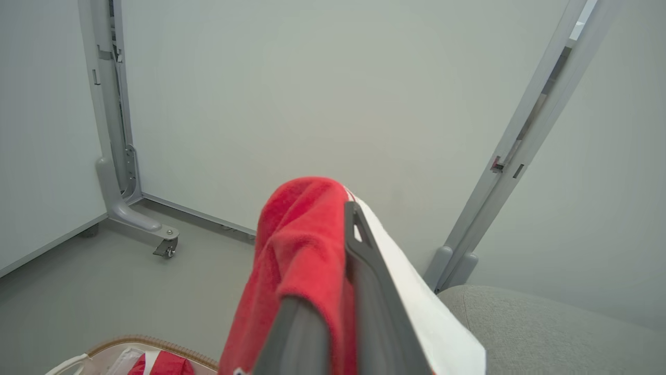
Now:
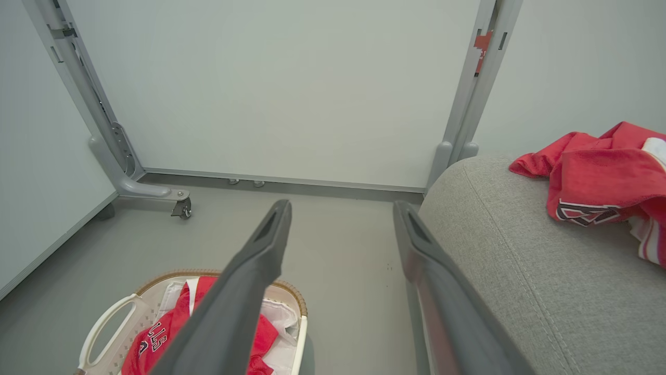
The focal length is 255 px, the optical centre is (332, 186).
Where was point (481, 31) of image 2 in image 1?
[499, 158]
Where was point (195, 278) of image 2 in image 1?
[156, 350]
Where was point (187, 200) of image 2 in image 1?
[175, 240]
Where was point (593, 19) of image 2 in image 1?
[608, 170]
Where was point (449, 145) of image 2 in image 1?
[450, 250]
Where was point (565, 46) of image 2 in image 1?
[578, 188]
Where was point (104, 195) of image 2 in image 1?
[94, 213]
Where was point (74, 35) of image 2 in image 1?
[119, 60]
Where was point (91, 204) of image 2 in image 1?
[77, 223]
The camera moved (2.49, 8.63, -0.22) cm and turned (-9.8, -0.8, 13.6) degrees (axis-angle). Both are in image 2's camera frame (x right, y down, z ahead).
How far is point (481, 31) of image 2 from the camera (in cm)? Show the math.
Match in image 1: (499, 158)
Lens distortion: small
Without the rotation = (499, 158) rotated by (9.8, 0.8, -13.6) degrees = (495, 71)
Parallax in y = 71 - 31 = 40 px
Pixels from centre = 71 - 186 = -115 px
Depth = (focal length × move down - pixels from centre × move ahead) / parallax = (255 × 8.63 - (-115) × (-0.22)) / 40 = (2200.65 - 25.3) / 40 = 2175.35 / 40 = 54.4 cm
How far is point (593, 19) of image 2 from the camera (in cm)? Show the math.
Match in image 1: (608, 170)
Lens distortion: too large to triangulate
Depth ≈ 48.9 cm
